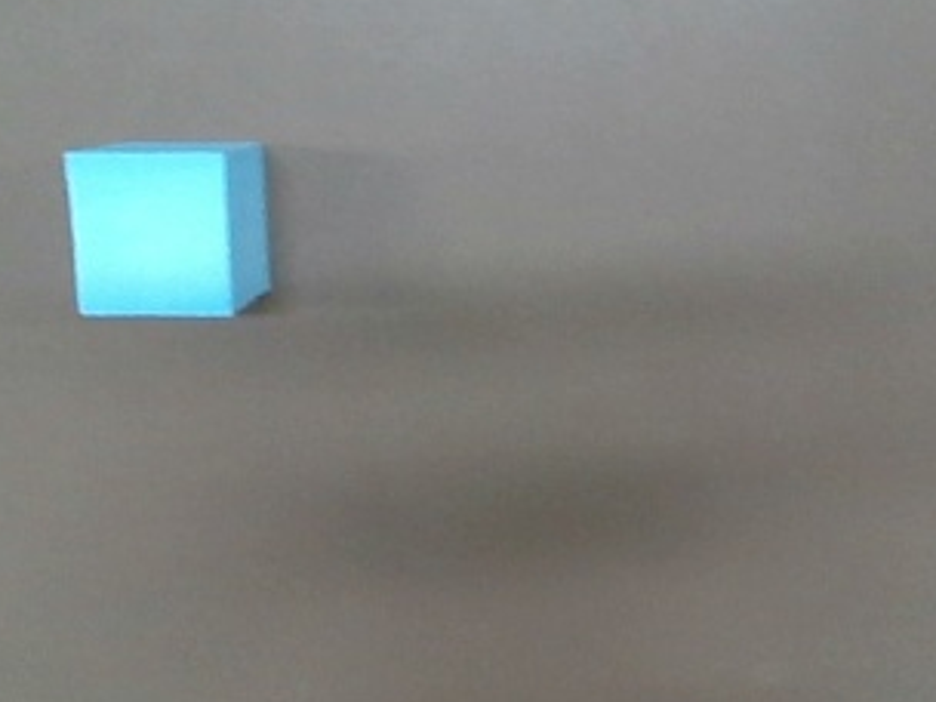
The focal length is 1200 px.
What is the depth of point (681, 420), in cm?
51.2
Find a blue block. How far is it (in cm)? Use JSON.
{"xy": [167, 220], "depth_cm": 43.5}
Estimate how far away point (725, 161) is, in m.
0.483
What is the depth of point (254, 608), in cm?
54.0
